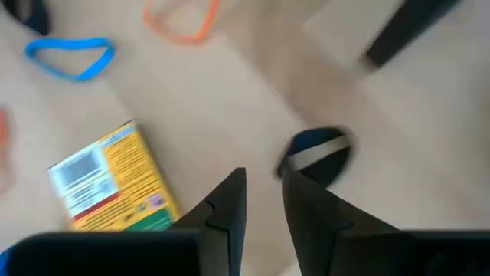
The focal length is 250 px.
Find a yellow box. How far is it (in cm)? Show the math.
Pixel: (115, 180)
Edge pixels: (69, 215), (159, 169)
Size in the image = √((159 − 69)² + (215 − 169)²) = 101 px
Actual size ≈ 6.9 cm
Distance = focal length × actual size / size in the image = 250 × 6.9 / 101 = 17.1 cm
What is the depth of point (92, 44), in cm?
19.7
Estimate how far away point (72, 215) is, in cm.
17.0
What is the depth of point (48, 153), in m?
0.191
